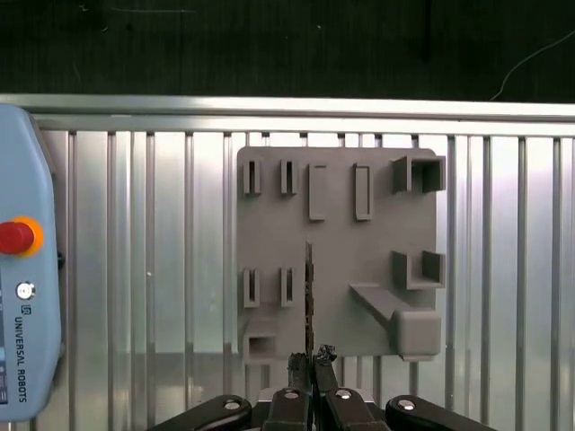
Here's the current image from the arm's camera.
The estimated depth of the slatted table at pixel x=135, y=269 from the camera is 0.36 metres.
The real-world distance between the slatted table at pixel x=135, y=269 and the surface at x=569, y=318 is approximately 0.47 metres.
The estimated depth of the grey fixture at pixel x=336, y=260 from the camera is 0.37 metres.
